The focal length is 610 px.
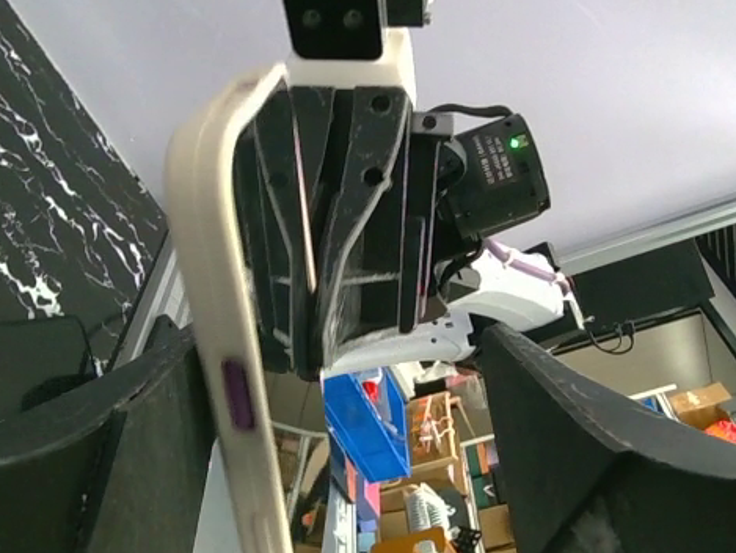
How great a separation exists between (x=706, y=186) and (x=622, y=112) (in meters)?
0.189

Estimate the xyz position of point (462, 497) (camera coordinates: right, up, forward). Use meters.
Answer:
(0.541, -1.268, 3.565)

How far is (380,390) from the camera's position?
3.735 feet

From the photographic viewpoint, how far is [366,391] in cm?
105.8

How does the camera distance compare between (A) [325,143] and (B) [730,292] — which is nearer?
(A) [325,143]

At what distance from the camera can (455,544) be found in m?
3.278

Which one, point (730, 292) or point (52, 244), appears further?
point (730, 292)

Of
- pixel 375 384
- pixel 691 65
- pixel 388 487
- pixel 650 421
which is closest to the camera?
pixel 650 421

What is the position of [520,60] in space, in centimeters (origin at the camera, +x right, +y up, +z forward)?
(18.5, 26.3, 73.5)

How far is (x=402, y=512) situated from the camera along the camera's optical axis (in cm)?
275.4

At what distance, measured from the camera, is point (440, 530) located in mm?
2508

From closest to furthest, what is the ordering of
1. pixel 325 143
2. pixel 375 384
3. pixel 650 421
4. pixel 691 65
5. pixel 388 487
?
pixel 650 421 < pixel 325 143 < pixel 691 65 < pixel 375 384 < pixel 388 487

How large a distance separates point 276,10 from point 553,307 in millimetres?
451

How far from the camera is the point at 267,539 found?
0.424 ft

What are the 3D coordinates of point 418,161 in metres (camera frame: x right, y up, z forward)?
(0.021, 0.049, 0.260)

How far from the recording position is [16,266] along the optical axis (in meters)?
0.510

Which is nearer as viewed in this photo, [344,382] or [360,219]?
[360,219]

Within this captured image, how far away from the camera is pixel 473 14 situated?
27.55 inches

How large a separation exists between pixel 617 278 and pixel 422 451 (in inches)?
107.33

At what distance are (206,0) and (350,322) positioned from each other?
22.92 inches

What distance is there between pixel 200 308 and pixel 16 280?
0.475m

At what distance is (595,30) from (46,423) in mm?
771

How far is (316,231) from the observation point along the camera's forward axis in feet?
0.724
